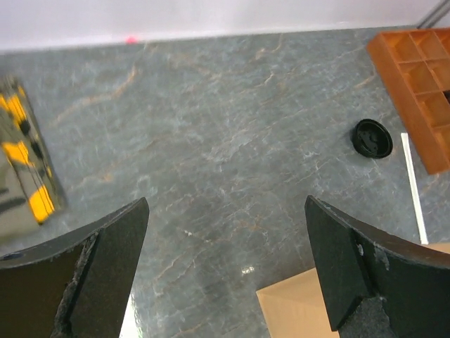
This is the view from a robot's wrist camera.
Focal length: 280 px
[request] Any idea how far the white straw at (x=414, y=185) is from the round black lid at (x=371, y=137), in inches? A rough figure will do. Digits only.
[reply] 5
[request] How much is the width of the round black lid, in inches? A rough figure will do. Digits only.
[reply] 4
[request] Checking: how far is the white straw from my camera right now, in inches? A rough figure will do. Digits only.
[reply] 23
